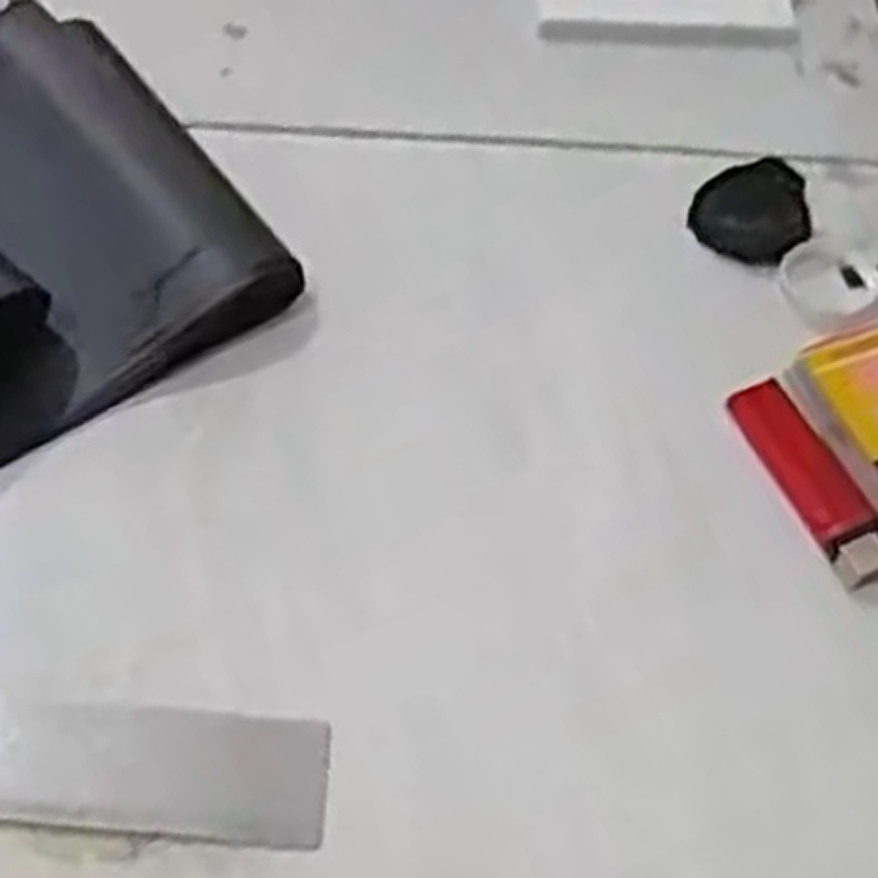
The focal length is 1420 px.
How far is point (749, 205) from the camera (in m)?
0.579
